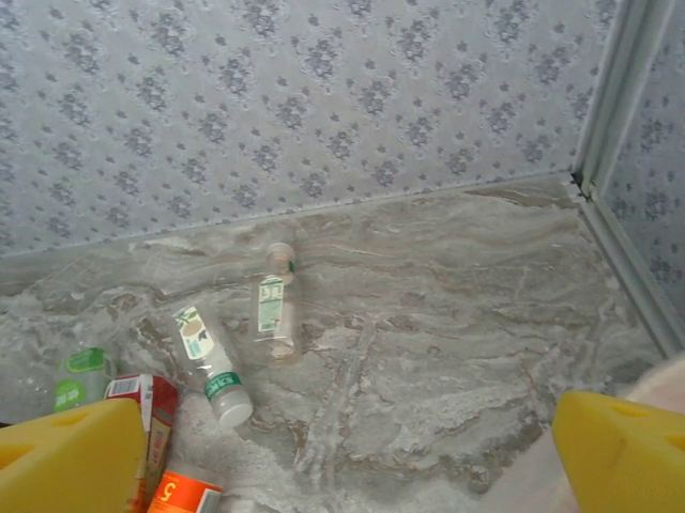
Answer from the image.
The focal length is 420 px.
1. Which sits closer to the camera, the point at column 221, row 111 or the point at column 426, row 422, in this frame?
point at column 426, row 422
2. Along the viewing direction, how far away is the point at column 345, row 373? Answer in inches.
19.3
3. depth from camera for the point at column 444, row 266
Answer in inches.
22.2
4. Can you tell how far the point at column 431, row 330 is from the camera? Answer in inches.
19.9
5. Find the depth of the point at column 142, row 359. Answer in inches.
21.9
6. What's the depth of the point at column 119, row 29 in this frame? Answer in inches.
19.4
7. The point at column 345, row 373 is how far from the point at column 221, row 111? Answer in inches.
15.3
